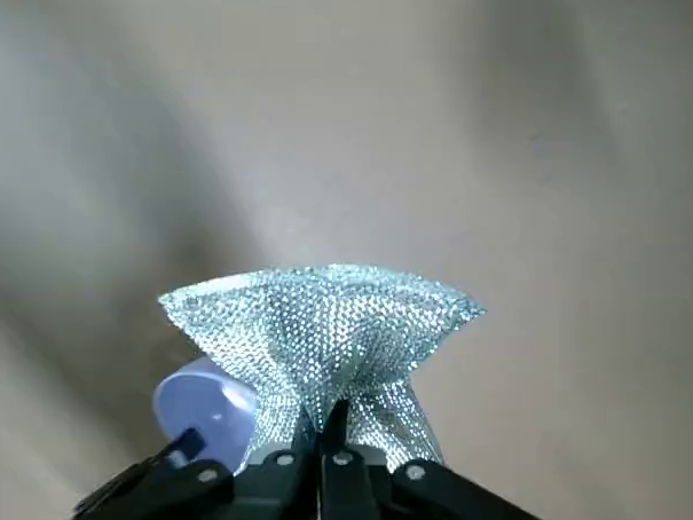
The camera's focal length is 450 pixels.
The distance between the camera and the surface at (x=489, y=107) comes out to 25.9 centimeters.
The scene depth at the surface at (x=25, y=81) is 31.7 centimeters.
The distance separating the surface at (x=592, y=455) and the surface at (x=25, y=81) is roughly 52.6 centimeters.
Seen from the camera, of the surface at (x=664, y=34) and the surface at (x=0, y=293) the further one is the surface at (x=0, y=293).
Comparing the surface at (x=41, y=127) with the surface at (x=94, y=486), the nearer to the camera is the surface at (x=41, y=127).
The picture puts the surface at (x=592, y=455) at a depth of 36.6 centimeters.
